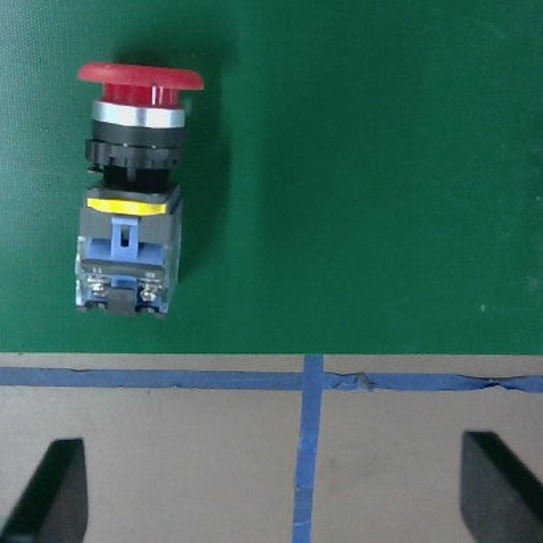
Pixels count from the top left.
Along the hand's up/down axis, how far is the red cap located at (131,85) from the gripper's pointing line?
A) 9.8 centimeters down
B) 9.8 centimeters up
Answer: B) 9.8 centimeters up
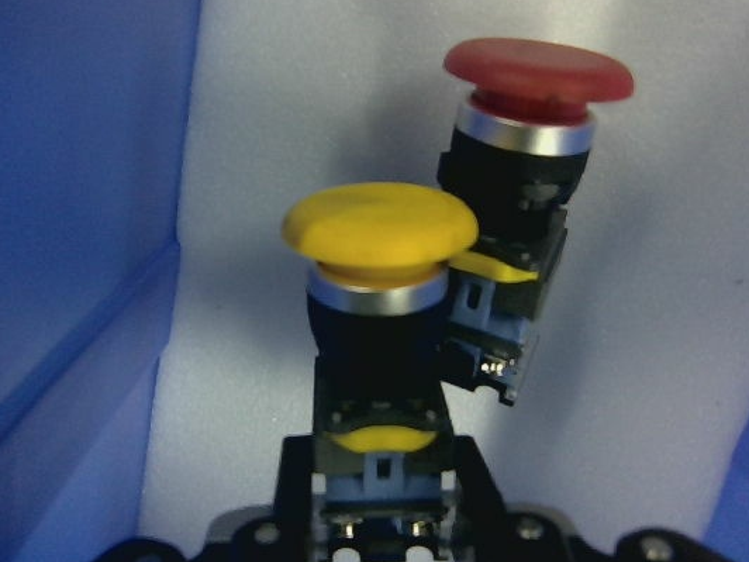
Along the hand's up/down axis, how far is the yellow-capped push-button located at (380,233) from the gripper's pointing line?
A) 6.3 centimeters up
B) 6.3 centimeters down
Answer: A) 6.3 centimeters up
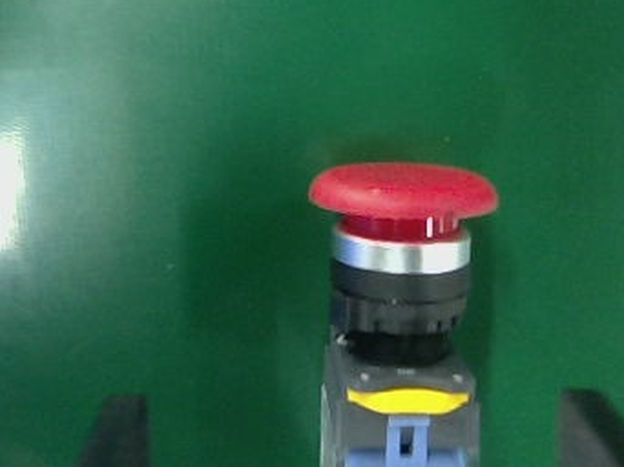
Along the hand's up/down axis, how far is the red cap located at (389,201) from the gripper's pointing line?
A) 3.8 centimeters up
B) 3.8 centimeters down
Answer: A) 3.8 centimeters up
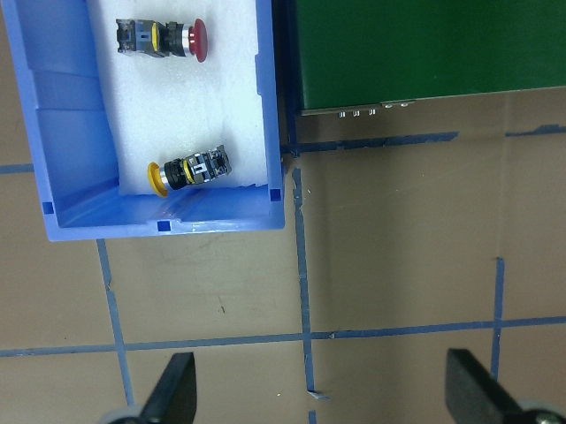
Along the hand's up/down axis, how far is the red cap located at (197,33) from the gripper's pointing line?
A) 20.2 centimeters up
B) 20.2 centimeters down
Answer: A) 20.2 centimeters up
